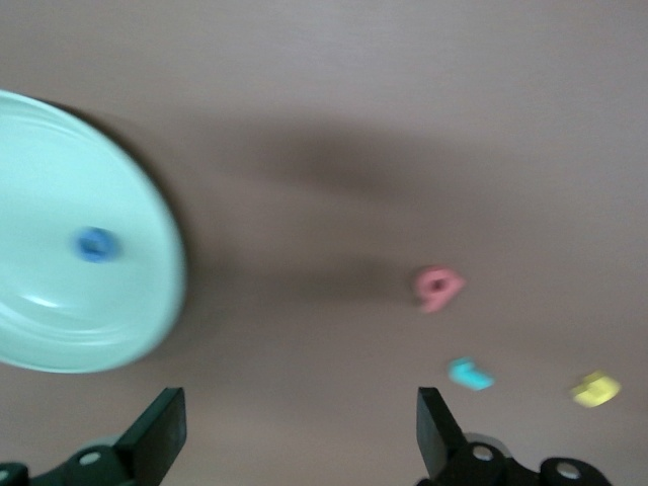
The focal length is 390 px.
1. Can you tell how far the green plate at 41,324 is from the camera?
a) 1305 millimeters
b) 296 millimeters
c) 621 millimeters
b) 296 millimeters
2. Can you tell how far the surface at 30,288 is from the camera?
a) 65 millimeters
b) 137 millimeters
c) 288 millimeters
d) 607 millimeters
c) 288 millimeters
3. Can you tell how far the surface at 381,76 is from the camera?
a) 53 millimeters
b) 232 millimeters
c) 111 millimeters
b) 232 millimeters
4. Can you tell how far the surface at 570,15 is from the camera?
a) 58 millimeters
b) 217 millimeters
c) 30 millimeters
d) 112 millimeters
b) 217 millimeters
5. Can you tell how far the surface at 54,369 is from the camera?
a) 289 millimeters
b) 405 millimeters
a) 289 millimeters
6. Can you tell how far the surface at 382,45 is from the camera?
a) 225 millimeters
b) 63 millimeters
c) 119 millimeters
a) 225 millimeters
